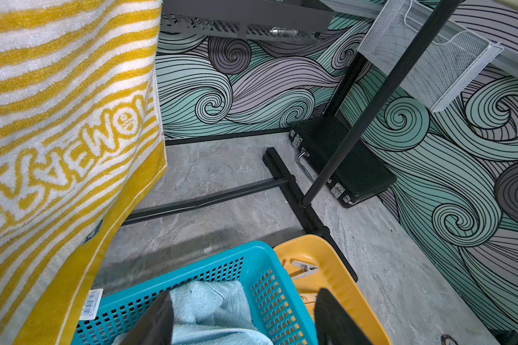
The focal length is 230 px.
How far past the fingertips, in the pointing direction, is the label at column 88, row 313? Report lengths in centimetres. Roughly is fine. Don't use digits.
twelve centimetres

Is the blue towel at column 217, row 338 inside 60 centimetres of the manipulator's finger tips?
yes

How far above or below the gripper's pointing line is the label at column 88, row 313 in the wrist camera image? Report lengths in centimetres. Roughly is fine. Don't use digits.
down: twenty centimetres

